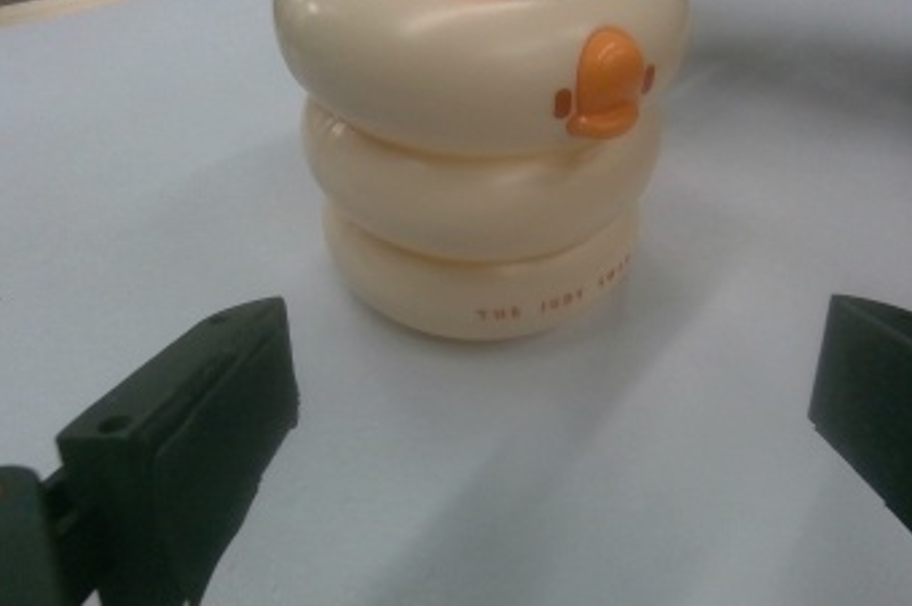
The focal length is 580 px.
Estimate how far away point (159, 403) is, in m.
0.061
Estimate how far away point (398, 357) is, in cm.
17.5
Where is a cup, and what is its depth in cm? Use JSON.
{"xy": [484, 138], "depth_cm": 11.9}
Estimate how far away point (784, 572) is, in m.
0.135
